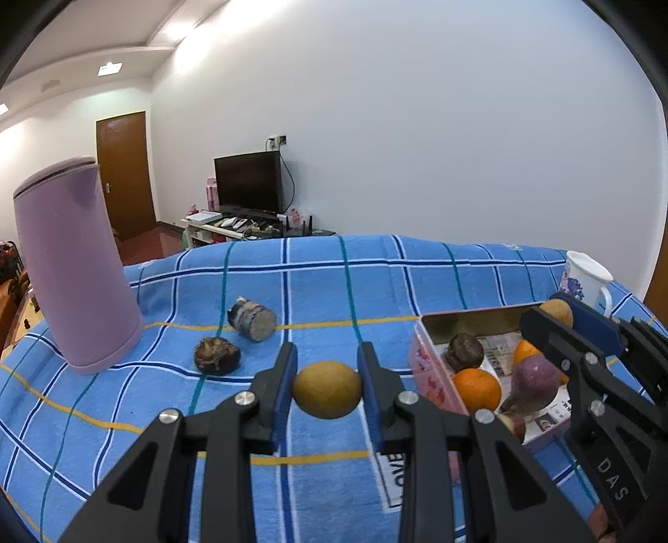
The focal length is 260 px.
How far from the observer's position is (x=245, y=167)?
1.69 meters

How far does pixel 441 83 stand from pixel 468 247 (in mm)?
1136

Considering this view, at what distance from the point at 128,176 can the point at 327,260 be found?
4325 millimetres

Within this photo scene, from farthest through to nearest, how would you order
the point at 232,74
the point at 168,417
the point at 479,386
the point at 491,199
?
the point at 232,74 → the point at 491,199 → the point at 479,386 → the point at 168,417

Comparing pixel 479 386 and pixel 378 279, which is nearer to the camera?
pixel 479 386

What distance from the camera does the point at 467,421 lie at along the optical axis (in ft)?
0.22

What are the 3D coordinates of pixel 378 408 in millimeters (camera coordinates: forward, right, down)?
(76, 17, 40)

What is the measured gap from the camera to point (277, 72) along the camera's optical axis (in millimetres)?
1336

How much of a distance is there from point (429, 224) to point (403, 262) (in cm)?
107.5

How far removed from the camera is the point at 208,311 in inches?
11.53

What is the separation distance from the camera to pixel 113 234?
2.22m

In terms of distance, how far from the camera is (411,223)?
1.32 m

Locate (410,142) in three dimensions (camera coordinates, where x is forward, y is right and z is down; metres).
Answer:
(1.128, 0.433, -0.745)

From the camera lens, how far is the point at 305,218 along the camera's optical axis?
161.6 cm

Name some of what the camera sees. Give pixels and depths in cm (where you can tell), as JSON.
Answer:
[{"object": "dark shrivelled fruit", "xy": [217, 356], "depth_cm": 21.1}, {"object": "pink tin", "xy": [430, 376], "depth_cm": 18.5}, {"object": "toppled jar", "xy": [251, 318], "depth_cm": 24.9}, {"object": "tall lilac canister", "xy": [75, 267]}]

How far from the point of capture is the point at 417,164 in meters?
1.16

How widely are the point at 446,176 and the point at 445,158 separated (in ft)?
0.32
